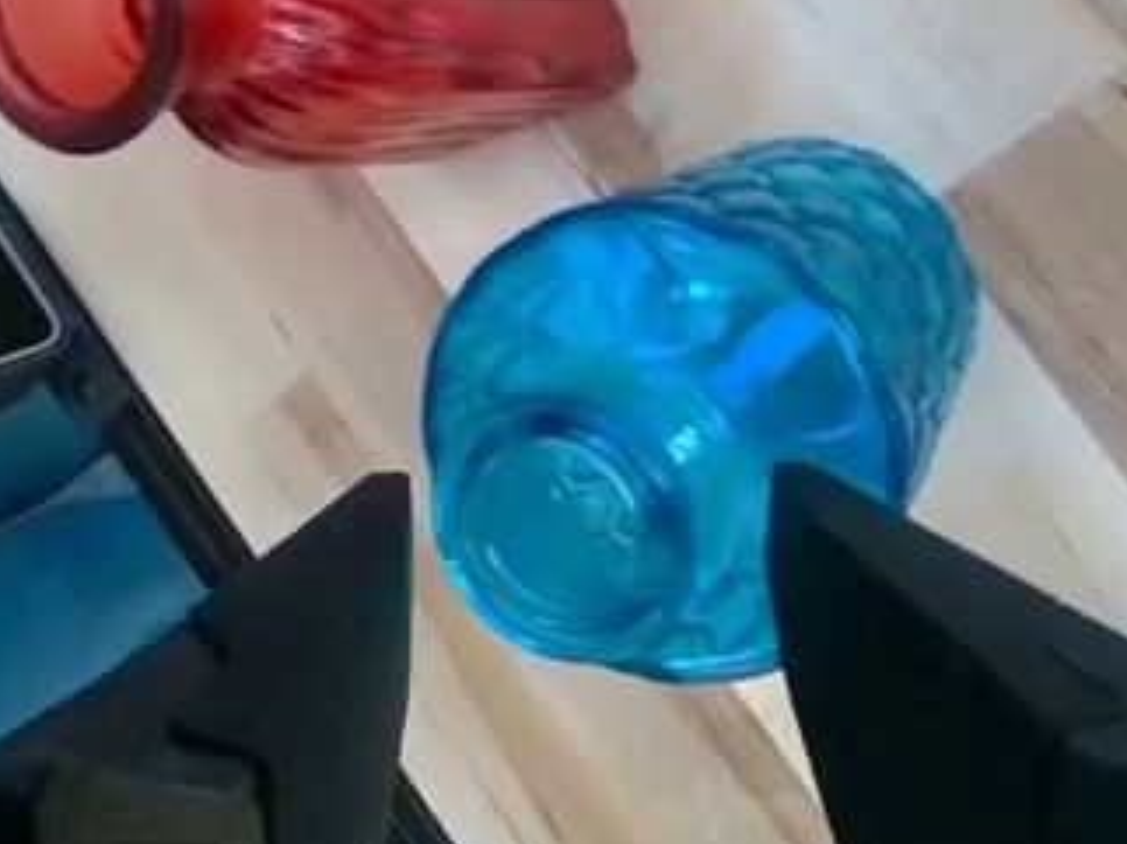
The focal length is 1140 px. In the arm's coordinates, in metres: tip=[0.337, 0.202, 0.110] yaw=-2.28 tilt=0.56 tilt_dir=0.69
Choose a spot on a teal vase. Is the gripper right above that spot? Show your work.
Teal vase: at (694, 404)
Where the gripper would land: (640, 483)
Gap right in the image: about 0.001 m
Gap up in the image: about 0.006 m
Image right, in the arm's axes = (cos(yaw), sin(yaw)) = (cos(-2.28), sin(-2.28)) = (-0.651, -0.759)
Image up, in the arm's axes = (-sin(yaw), cos(yaw)) = (0.759, -0.651)
Move = gap right * image right + gap up * image up = 0.001 * (-0.651, -0.759) + 0.006 * (0.759, -0.651) = (0.004, -0.005) m
Target = tip + move = (0.337, 0.202) + (0.004, -0.005) = (0.341, 0.197) m
Distance to move = sqrt(0.004^2 + (-0.005)^2) = 0.006 m
Lined up (within 0.02 m)? 0.006 < 0.02, so yes
